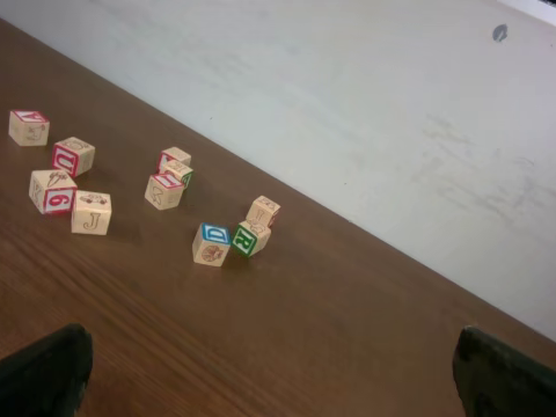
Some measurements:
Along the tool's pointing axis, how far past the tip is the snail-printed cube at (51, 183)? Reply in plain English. About 251 mm along the axis.
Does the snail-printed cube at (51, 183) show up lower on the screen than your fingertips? No.
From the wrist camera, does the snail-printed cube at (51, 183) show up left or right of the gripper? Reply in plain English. Left, as far as I can tell.
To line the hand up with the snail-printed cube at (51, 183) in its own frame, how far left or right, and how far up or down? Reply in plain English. The gripper should go 206 mm left and 53 mm down.
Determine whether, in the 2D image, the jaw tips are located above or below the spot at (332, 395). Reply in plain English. In the 2D image, the jaw tips are above the spot at (332, 395).
